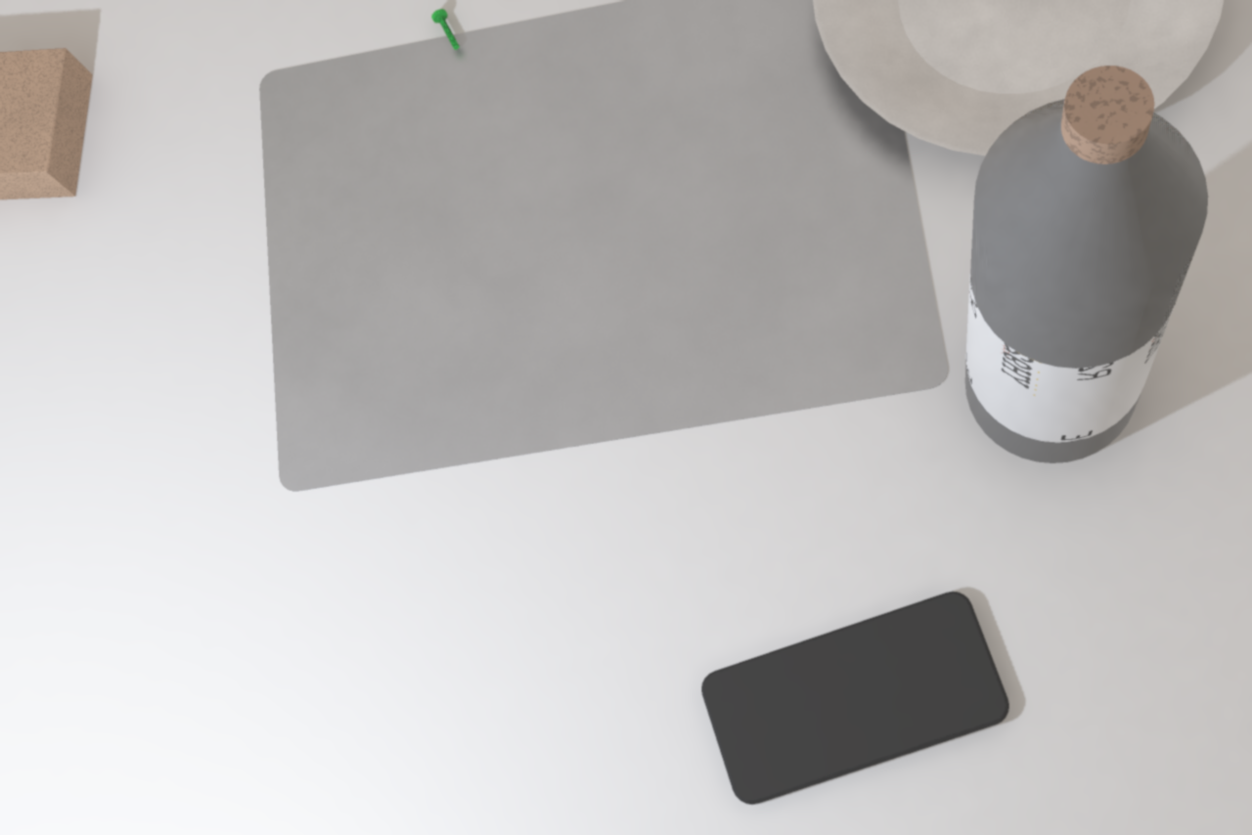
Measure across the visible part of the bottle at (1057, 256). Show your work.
Real size ≈ 8.9 cm
Opposite edges: (974, 225), (1175, 301)
Apparent size = √((1175 − 974)² + (301 − 225)²) = 215 px
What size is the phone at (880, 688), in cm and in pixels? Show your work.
Real size ≈ 14.3 cm
Opposite edges: (717, 743), (990, 652)
Apparent size = √((990 − 717)² + (743 − 652)²) = 288 px
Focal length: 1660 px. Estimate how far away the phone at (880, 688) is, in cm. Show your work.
Depth = focal length × real size ÷ apparent size = 1660 × 14.3 ÷ 288 = 82.4 cm
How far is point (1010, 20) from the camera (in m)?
0.922
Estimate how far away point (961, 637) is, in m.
0.827
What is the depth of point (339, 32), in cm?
100.4
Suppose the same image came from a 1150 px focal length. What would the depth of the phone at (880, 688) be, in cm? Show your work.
Depth = focal length × real size ÷ apparent size = 1150 × 14.3 ÷ 288 = 57.1 cm
